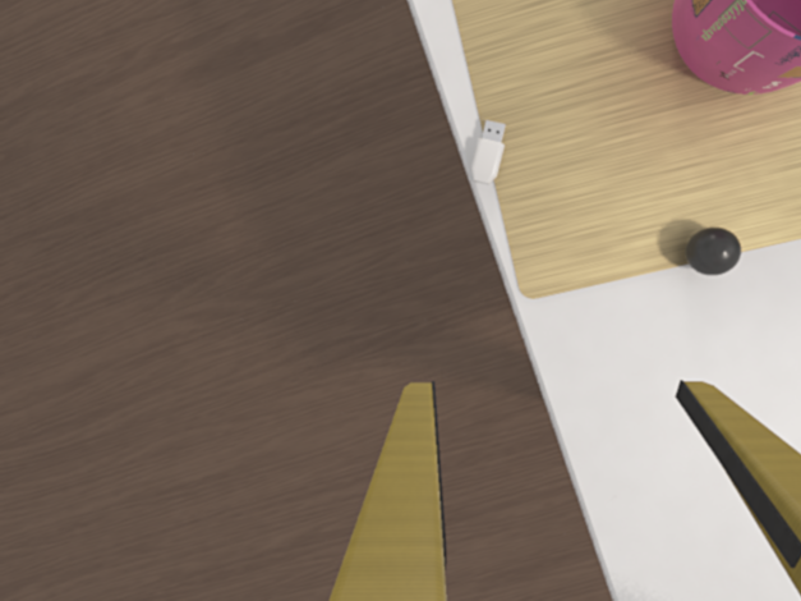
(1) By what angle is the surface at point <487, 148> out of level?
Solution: 1 degree.
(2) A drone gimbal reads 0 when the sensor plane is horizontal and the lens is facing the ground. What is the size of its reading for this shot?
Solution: 9 degrees.
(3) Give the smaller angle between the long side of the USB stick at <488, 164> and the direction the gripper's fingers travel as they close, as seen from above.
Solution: 76 degrees.
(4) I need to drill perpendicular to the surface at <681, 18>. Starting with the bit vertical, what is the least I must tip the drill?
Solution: 84 degrees.
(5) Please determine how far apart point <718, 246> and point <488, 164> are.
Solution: 13.7 centimeters.
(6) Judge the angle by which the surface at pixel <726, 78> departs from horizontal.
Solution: 84 degrees.
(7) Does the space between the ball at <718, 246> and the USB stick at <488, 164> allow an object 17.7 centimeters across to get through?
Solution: Nope.
